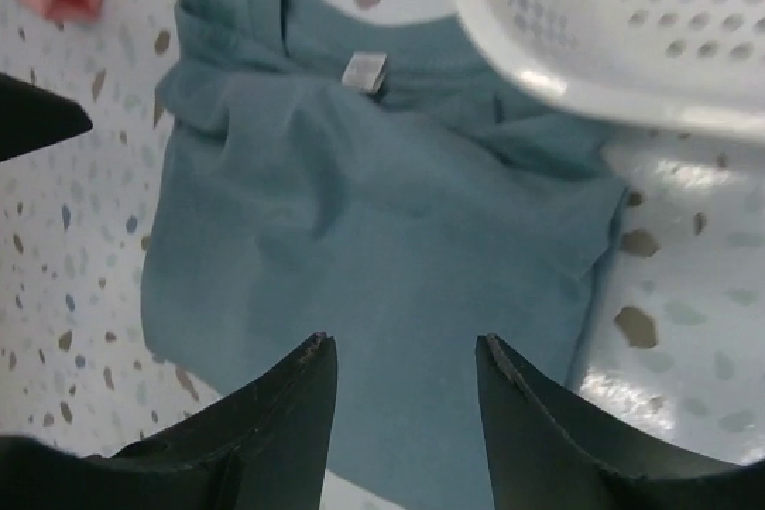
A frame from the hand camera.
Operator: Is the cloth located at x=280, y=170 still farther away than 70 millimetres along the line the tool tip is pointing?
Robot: Yep.
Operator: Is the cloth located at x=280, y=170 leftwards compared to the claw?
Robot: Yep.
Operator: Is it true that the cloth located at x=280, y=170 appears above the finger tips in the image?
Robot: Yep.
